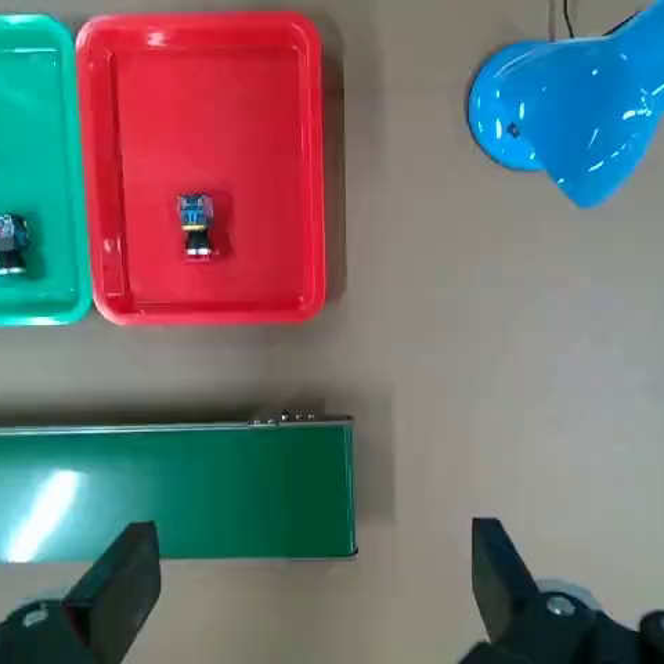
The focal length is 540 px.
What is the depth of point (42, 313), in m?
0.611
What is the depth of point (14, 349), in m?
0.639
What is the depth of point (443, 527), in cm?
66.1
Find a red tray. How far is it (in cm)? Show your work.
Pixel: (201, 103)
Opposite edges: (87, 171), (321, 166)
Span in the image = √((321 - 87)² + (171 - 166)²) = 234 px
Physical span ≈ 25.7 cm
Depth = focal length × physical span / span in the image = 540 × 25.7 / 234 = 59.3 cm
